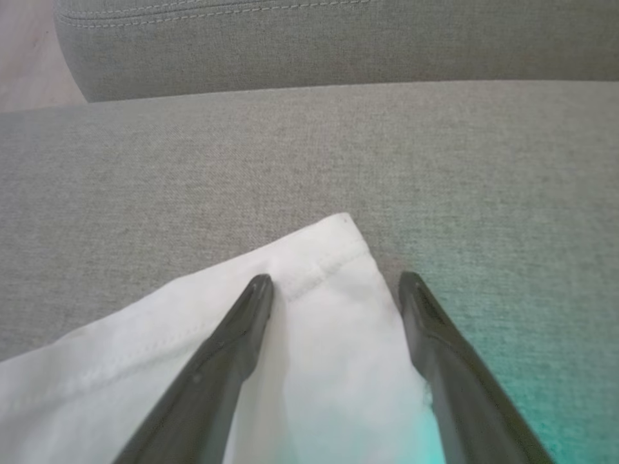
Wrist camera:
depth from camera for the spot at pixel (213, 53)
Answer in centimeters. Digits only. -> 25.2
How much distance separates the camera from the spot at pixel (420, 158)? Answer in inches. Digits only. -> 4.3
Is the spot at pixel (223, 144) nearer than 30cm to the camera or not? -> yes
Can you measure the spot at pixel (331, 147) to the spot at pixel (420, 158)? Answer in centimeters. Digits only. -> 3.2
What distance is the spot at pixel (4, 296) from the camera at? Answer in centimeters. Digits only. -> 11.5
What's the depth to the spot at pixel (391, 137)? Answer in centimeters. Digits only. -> 11.7
